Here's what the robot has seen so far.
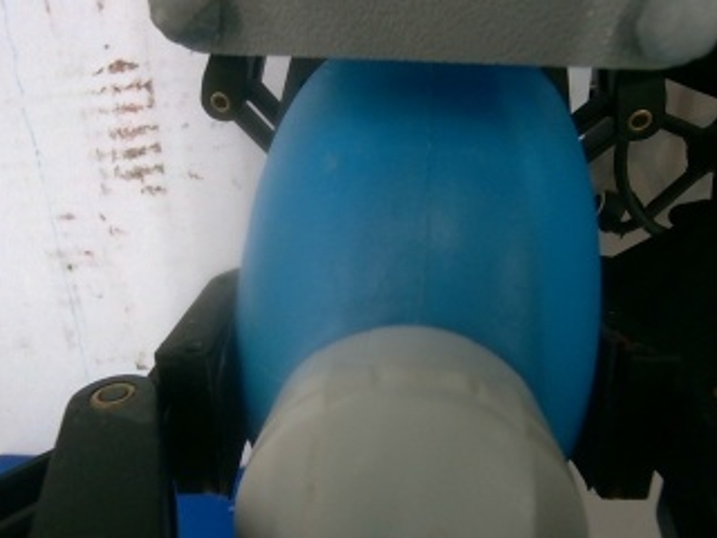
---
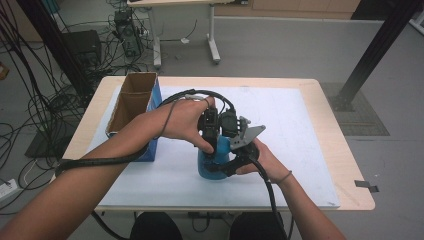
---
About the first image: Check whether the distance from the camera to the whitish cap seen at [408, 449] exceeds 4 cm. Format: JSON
{"estimate": true}
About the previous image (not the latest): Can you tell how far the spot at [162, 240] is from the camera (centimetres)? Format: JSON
{"estimate_cm": 29}
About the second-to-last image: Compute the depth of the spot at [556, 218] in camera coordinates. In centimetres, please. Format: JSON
{"estimate_cm": 7}
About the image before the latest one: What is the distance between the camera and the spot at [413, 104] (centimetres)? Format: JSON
{"estimate_cm": 7}
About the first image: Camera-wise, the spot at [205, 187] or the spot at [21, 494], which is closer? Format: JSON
{"estimate": "spot at [21, 494]"}
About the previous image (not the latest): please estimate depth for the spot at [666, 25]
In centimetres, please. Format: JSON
{"estimate_cm": 6}
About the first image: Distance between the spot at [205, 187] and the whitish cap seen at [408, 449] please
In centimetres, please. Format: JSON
{"estimate_cm": 26}
